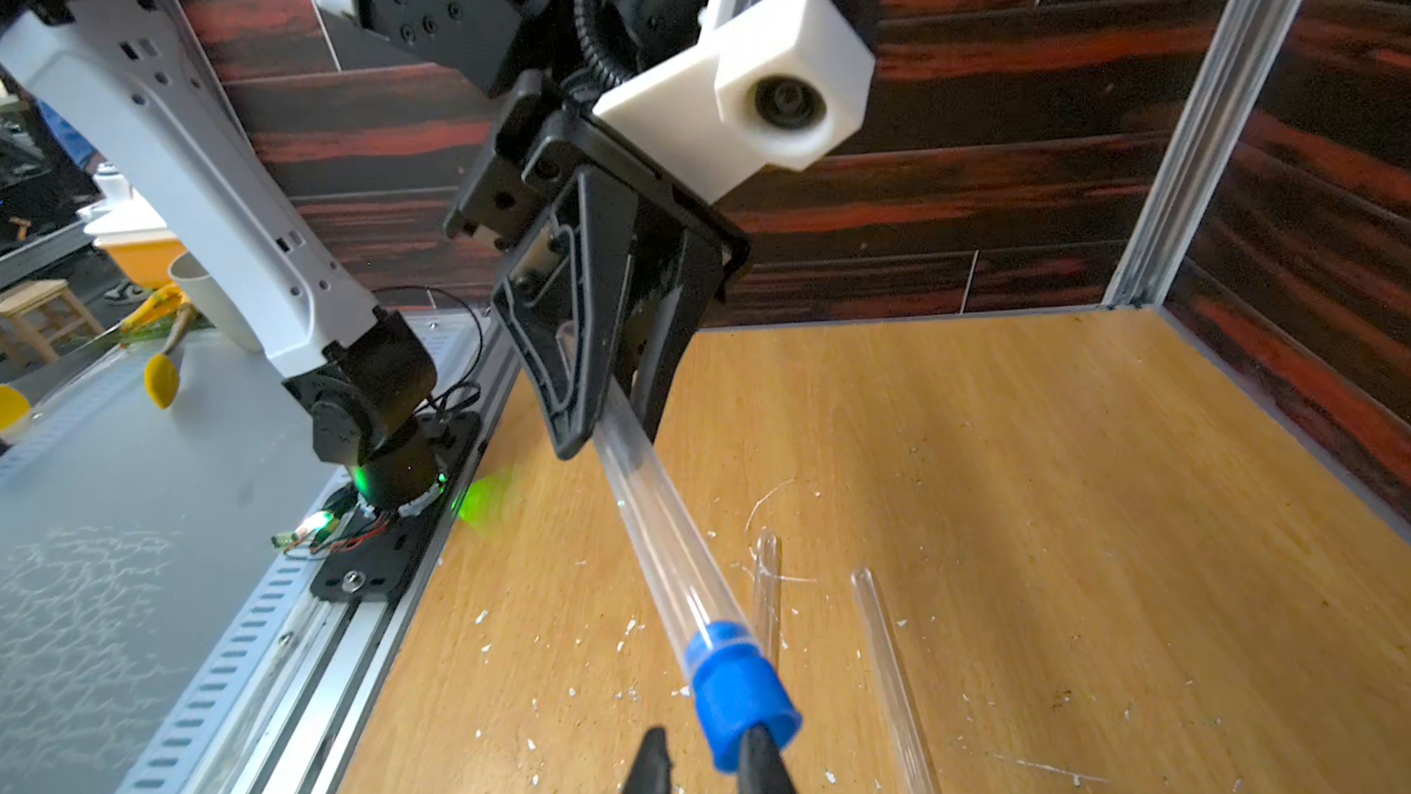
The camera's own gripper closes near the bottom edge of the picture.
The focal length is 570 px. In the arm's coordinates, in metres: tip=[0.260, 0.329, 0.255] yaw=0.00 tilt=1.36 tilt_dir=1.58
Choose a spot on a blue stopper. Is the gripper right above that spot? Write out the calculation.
Blue stopper: at (735, 690)
Where the gripper would land: (693, 754)
Offset right in the image: about 0.007 m
Offset up in the image: about 0.006 m
Image right, in the arm's axes = (cos(yaw), sin(yaw)) = (cos(0.00), sin(0.00)) = (1.000, 0.000)
Image up, in the arm's axes = (-sin(yaw), cos(yaw)) = (0.000, 1.000)
Move = offset right * image right + offset up * image up = 0.007 * (1.000, 0.000) + 0.006 * (0.000, 1.000) = (0.007, 0.006) m
New position = tip + move = (0.260, 0.329) + (0.007, 0.006) = (0.267, 0.335) m
Distance to move = sqrt(0.007^2 + 0.006^2) = 0.009 m
Lined up (within 0.02 m)? 0.009 < 0.02, so yes
